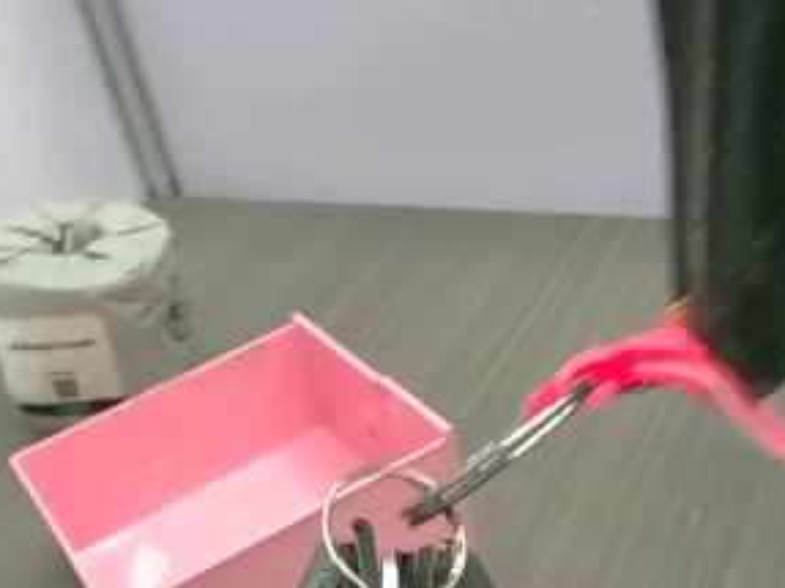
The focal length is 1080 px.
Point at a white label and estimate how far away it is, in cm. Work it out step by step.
Location: (56, 362)
Endpoints: (1, 364), (113, 355)
Apparent span = √((113 - 1)² + (364 - 355)²) = 112 px
Physical span ≈ 6.4 cm
Depth = focal length × physical span / apparent span = 1080 × 6.4 / 112 = 61.7 cm
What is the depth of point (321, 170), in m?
0.886
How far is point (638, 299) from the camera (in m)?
0.672
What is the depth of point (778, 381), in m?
0.150
